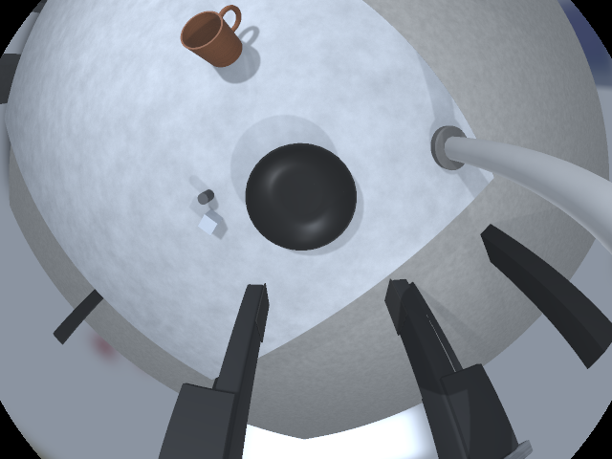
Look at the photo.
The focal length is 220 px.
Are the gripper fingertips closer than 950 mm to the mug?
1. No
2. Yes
2
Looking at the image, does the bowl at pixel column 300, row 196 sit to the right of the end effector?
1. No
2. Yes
1
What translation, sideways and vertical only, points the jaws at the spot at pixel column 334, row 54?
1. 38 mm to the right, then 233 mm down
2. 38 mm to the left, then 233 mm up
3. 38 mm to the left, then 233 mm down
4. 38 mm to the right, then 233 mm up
4
